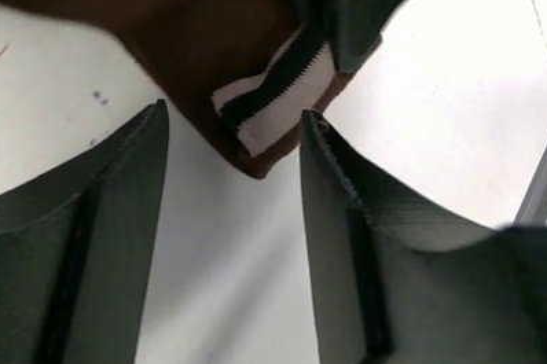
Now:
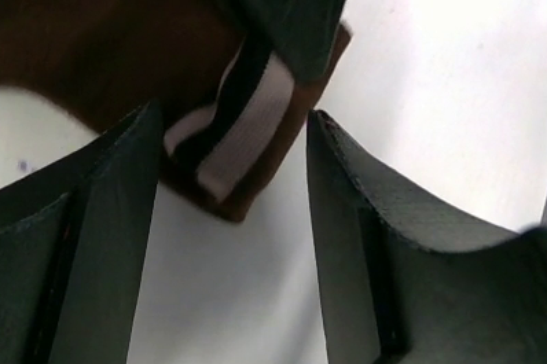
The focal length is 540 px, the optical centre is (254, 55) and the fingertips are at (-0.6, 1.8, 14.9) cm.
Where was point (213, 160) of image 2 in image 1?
[254, 122]
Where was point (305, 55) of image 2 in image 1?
[351, 50]
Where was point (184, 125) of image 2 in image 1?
[233, 88]
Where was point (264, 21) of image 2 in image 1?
[341, 12]
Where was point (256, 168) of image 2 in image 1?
[286, 137]
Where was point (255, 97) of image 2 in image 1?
[303, 75]
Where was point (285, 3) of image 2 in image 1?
[357, 3]
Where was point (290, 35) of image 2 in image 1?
[348, 30]
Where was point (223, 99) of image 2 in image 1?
[272, 72]
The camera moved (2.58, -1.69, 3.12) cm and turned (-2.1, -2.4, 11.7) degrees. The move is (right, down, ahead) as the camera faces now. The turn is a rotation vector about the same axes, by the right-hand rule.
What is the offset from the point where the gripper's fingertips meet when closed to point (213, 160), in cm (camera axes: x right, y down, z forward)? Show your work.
In image 1: (254, 122)
Lens distortion: small
With the camera's turn undone = (254, 122) rotated by (2.1, 2.4, -11.7) degrees = (288, 99)
Shift in x = 288 − 213 = 75 px
Pixels from centre = 288 − 254 = 34 px
Depth = (focal length × move right − pixels from centre × move ahead) / shift = (540 × 2.58 − 34 × 3.12) / 75 = (1393.2 − 106.08) / 75 = 1287.12 / 75 = 17.2 cm
Right of the camera = (x − centre x) × depth / focal length = (213 − 254) × 17.2 / 540 = -1.3 cm
Down from the camera = (y − centre y) × depth / focal length = (160 − 55) × 17.2 / 540 = 3.3 cm
Offset = (right, down, depth) − fingertips = (-1.3, 3.3, 17.2) − (-0.6, 1.8, 14.9) = (-0.7, 1.5, 2.3) cm
Between the fingers? no
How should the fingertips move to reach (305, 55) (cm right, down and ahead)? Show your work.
In image 1: (351, 50)
Lens distortion: small
With the camera's turn undone = (351, 50) rotated by (2.1, 2.4, -11.7) degrees = (369, 8)
Shift in x = 369 − 305 = 64 px
Pixels from centre = 369 − 254 = 115 px
Depth = (focal length × move right − pixels from centre × move ahead) / shift = (540 × 2.58 − 115 × 3.12) / 64 = (1393.2 − 358.8) / 64 = 1034.4 / 64 = 16.2 cm
Right of the camera = (x − centre x) × depth / focal length = (305 − 254) × 16.2 / 540 = 1.5 cm
Down from the camera = (y − centre y) × depth / focal length = (55 − 55) × 16.2 / 540 = 0.0 cm
Offset = (right, down, depth) − fingertips = (1.5, 0.0, 16.2) − (-0.6, 1.8, 14.9) = (2.1, -1.8, 1.3) cm
Between the fingers? no
